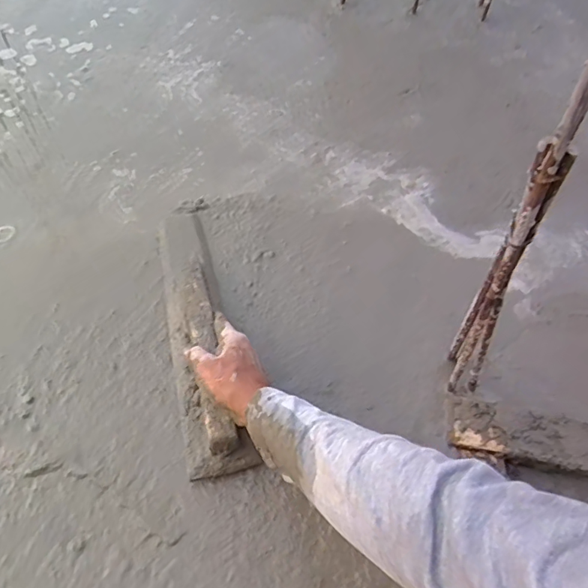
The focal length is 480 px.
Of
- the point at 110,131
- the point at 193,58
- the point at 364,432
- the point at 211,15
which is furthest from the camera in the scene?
the point at 211,15

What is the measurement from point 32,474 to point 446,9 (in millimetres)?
1282

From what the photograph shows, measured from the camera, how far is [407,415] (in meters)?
0.565

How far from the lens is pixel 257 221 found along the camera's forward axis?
75.0 cm

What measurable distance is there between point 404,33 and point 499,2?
0.850ft

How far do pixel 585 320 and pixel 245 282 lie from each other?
472 millimetres

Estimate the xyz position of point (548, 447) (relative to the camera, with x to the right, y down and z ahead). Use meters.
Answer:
(0.281, 0.170, 0.530)

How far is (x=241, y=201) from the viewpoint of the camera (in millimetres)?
776

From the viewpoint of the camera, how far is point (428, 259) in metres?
0.722

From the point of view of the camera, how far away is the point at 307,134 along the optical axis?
87.5 cm

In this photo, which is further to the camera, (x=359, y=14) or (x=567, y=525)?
(x=359, y=14)

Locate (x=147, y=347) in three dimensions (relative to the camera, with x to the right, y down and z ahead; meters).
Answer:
(-0.190, 0.069, 0.623)

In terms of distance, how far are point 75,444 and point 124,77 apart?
0.742 meters

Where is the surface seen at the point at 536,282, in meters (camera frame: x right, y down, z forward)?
(0.355, -0.017, 0.701)

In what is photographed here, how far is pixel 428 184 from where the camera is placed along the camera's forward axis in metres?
0.802

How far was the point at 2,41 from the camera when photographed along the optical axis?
1018 millimetres

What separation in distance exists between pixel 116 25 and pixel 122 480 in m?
1.008

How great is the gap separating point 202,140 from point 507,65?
709 mm

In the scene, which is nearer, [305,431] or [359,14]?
[305,431]

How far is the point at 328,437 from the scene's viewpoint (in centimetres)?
38.8

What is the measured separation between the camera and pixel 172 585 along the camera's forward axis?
0.473 meters

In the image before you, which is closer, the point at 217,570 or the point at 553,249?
the point at 217,570

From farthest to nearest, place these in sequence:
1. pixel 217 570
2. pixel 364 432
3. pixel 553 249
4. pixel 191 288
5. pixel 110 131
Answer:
1. pixel 110 131
2. pixel 553 249
3. pixel 191 288
4. pixel 217 570
5. pixel 364 432
